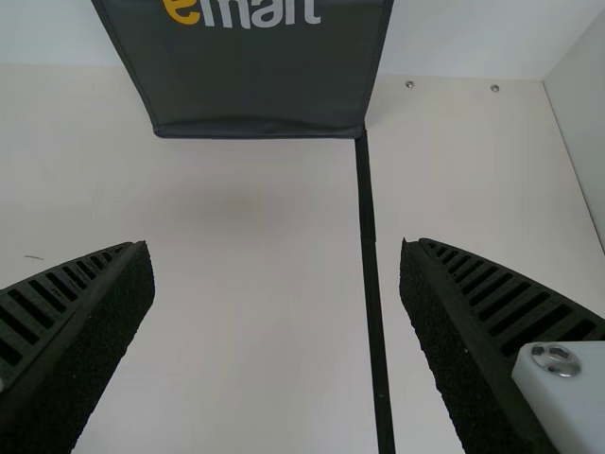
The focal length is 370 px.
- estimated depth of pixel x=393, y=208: 49 centimetres
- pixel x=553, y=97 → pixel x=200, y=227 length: 57 centimetres
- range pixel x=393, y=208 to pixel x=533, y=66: 35 centimetres
